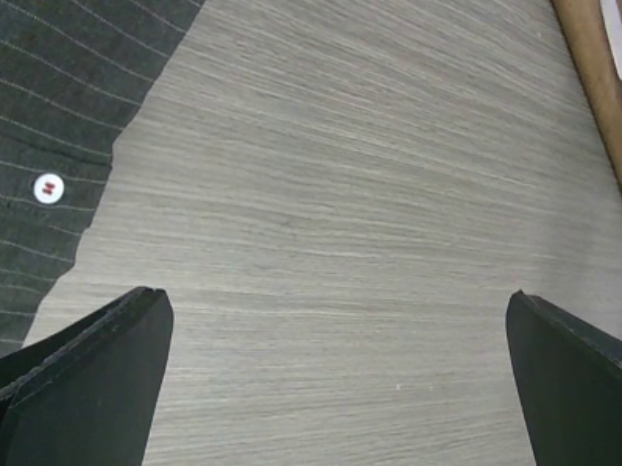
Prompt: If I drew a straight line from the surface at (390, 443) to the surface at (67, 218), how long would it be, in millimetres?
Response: 282 millimetres.

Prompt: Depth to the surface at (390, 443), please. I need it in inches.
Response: 16.8 inches.

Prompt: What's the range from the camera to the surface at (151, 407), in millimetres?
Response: 137 millimetres.

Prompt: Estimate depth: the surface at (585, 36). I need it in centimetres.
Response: 43.8 centimetres.

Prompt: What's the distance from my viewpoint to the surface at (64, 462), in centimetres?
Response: 9.5 centimetres.

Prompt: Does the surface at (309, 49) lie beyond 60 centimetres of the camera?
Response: No.

